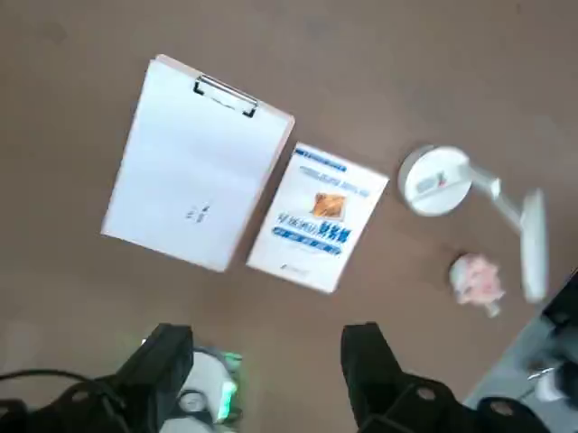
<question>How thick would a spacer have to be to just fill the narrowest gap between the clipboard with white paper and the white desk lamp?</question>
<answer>around 194 millimetres</answer>
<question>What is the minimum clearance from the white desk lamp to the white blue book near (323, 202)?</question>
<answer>around 22 millimetres</answer>
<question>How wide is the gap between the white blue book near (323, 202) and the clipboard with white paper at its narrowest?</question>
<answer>around 18 millimetres</answer>
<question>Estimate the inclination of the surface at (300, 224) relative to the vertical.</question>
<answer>around 87°</answer>
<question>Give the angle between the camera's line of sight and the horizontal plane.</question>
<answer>around 67°</answer>
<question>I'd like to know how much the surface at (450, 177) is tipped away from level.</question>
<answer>around 4°</answer>
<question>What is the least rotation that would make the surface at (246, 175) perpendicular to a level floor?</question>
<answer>around 89°</answer>
